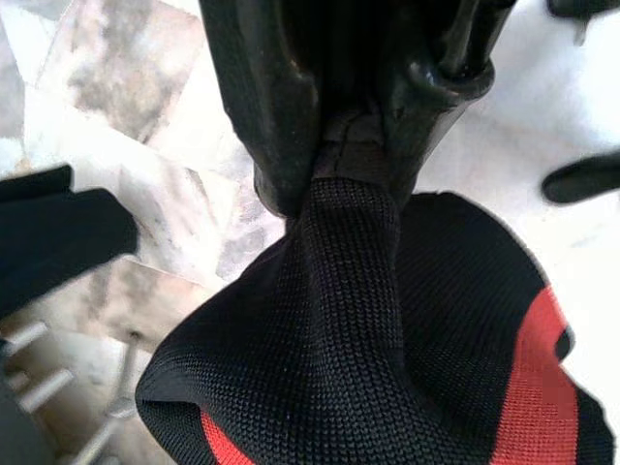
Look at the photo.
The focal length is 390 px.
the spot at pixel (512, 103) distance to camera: 63.0 centimetres
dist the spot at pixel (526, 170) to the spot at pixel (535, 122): 7.9 centimetres
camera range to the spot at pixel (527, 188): 67.0 centimetres
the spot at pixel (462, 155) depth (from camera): 68.7 centimetres
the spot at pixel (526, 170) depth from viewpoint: 65.9 centimetres
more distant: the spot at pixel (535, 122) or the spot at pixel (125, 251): the spot at pixel (125, 251)
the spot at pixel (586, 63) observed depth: 59.9 centimetres
